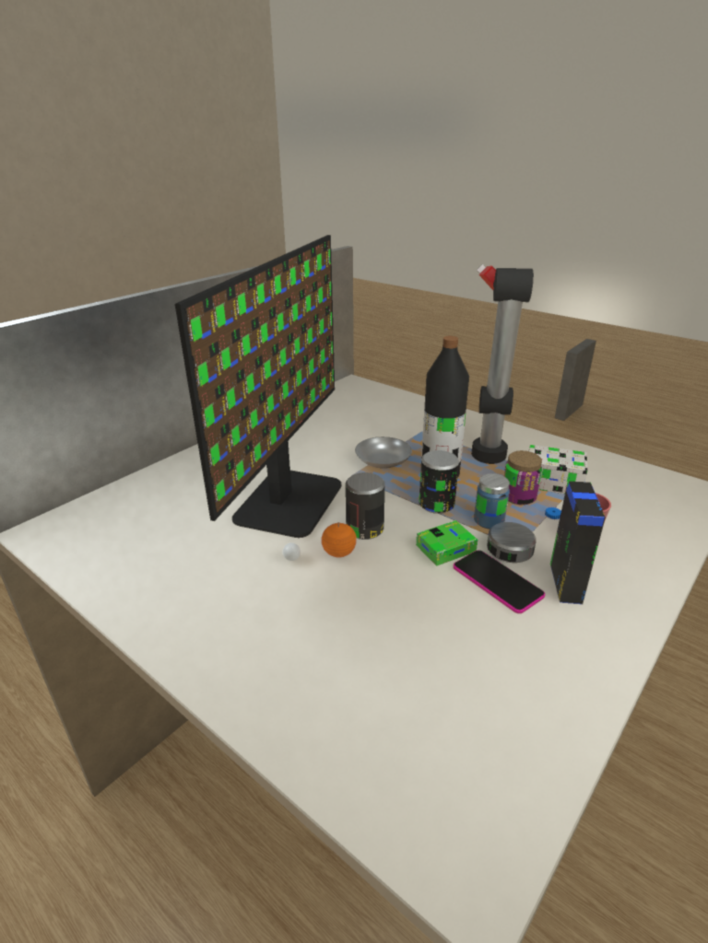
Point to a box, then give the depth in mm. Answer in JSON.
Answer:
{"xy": [560, 467], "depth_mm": 1211}

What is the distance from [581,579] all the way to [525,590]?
9.3 cm

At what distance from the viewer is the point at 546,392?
3.883 meters

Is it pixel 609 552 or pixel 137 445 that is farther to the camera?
pixel 137 445

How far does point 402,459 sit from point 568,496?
0.474 m

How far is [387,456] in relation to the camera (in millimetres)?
1376

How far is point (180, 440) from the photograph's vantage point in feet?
4.608

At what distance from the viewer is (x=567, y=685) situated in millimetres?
821

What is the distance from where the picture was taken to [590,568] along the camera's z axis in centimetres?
91.8

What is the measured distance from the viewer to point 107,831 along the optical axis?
149.6 centimetres

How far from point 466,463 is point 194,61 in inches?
192.30

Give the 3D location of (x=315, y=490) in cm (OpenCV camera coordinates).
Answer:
(-8.2, 4.0, 124.4)

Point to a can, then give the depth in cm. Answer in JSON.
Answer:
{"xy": [438, 482], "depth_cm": 113.7}

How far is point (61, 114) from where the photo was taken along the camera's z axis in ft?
12.563

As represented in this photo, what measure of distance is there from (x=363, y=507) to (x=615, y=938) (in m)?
1.140

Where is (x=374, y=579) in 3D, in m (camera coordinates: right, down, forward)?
(0.036, 0.188, 1.014)

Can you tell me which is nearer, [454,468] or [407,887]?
[407,887]

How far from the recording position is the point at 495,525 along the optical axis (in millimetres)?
1086

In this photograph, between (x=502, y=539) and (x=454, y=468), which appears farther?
(x=454, y=468)
